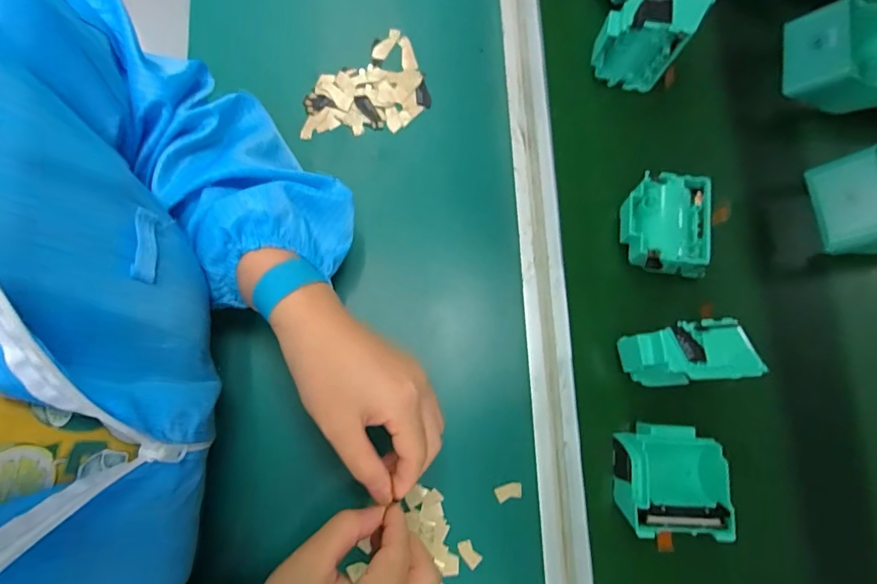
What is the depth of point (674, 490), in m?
0.359
